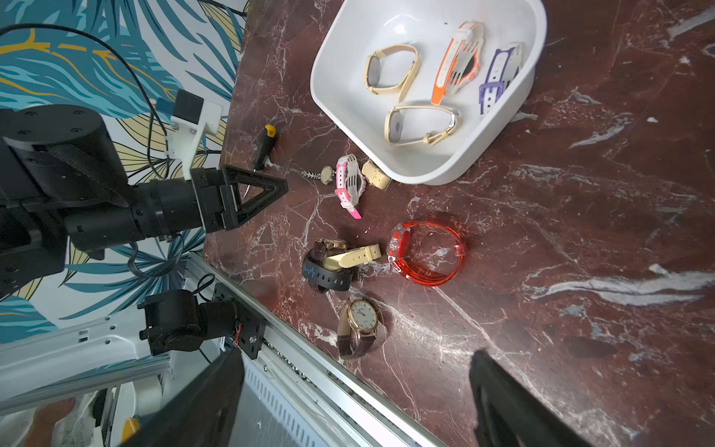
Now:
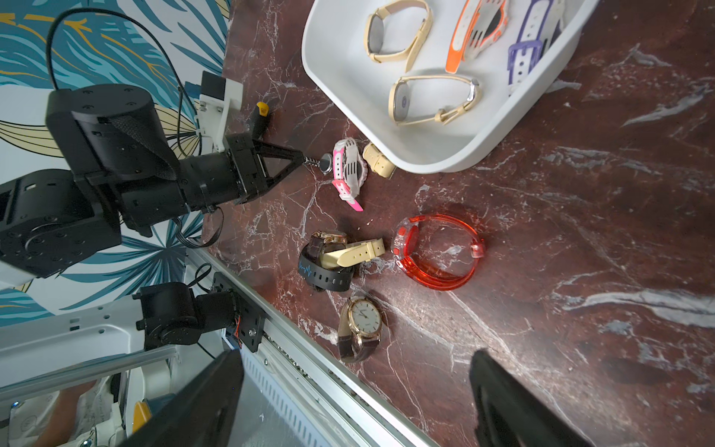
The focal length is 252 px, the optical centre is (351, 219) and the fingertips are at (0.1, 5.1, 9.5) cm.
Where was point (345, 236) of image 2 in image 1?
[345, 243]
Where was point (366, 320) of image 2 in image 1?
[364, 317]
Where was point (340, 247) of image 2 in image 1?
[340, 252]
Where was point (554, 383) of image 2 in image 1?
[527, 363]
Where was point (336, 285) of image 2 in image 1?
[337, 285]
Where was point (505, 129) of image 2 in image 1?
[479, 149]
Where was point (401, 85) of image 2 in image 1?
[395, 113]
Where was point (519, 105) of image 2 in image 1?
[488, 130]
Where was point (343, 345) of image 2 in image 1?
[342, 343]
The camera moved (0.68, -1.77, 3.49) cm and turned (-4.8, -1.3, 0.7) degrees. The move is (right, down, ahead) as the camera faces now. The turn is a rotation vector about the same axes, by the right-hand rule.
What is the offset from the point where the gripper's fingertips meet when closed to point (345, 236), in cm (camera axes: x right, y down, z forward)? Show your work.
Same point in image 1: (345, 243)
Lens distortion: small, but non-square pixels can throw off triangulation
Depth ~ 29.5 cm
Right of the camera = (x - centre x) * depth / focal length = (345 - 351) * 29.5 / 252 = -0.7 cm
Down from the camera = (y - centre y) * depth / focal length = (236 - 219) * 29.5 / 252 = 2.0 cm
Offset = (right, down, depth) - fingertips = (-0.7, 2.0, 29.5) - (0.1, 5.1, 9.5) = (-0.8, -3.1, 20.0) cm
Would the fingertips close on that exact spot? no
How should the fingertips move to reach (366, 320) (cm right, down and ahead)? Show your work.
Same point in image 1: (364, 317)
Lens distortion: small
Without the rotation = (364, 317) rotated by (4.8, 1.3, -0.7) degrees = (370, 293)
Shift in y = 293 - 320 = -27 px
Pixels from centre = 293 - 219 = 74 px
Depth = (focal length * move down - pixels from centre * move ahead) / shift = (252 * (-1.77) - 74 * 3.49) / (-27) = (-446.04 - 258.26) / (-27) = -704.3 / (-27) = 26.1 cm
Right of the camera ~ 1.6 cm
Down from the camera ~ 9.7 cm
Offset = (right, down, depth) - fingertips = (1.6, 9.7, 26.1) - (0.1, 5.1, 9.5) = (1.5, 4.6, 16.6) cm
Would the fingertips close on that exact spot? no
